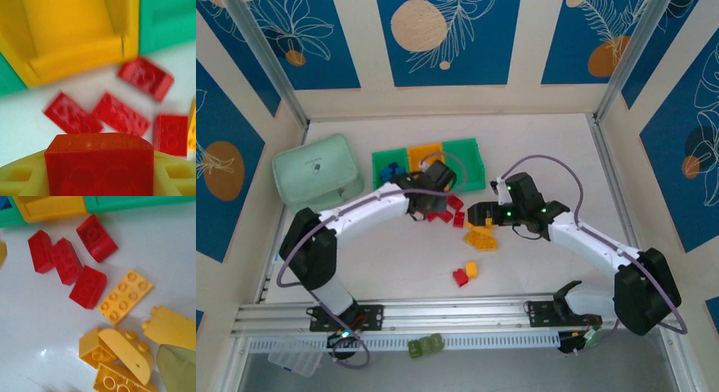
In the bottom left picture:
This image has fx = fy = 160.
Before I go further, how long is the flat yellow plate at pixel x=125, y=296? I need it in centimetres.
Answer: 6.2
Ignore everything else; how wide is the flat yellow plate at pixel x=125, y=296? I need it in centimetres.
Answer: 3.2
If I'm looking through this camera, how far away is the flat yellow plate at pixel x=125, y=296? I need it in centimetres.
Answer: 18.5
